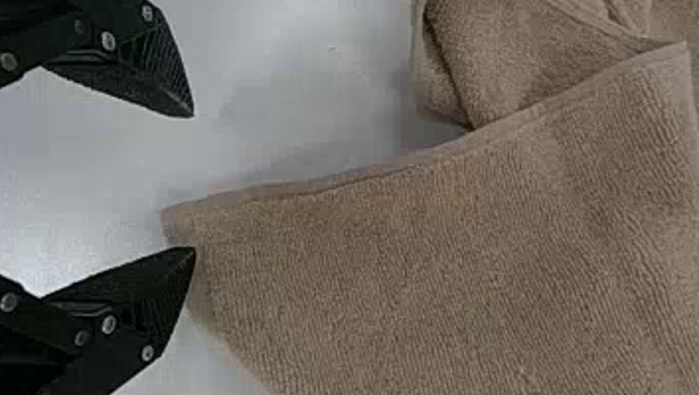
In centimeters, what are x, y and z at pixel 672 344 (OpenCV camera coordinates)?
(14.3, 6.5, 19.2)

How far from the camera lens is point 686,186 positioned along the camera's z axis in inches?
7.97

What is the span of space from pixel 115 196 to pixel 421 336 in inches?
6.34

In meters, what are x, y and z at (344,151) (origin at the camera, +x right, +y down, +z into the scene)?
(-0.003, -0.025, 0.229)

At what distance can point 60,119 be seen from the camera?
0.680 ft

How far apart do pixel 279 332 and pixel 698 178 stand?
0.688ft

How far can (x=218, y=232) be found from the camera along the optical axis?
201 millimetres

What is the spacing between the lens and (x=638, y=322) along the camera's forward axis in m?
0.196

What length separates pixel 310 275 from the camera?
0.672ft

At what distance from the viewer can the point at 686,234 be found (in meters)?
0.200

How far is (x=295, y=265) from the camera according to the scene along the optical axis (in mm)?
204

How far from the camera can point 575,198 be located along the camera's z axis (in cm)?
21.4

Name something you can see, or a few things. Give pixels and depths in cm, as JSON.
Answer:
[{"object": "towel", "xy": [476, 271], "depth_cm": 21.3}]

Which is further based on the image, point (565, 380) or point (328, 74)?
point (328, 74)

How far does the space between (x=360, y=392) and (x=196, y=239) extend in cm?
10.0

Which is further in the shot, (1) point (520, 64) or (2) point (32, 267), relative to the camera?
(1) point (520, 64)

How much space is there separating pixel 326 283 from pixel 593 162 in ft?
0.479
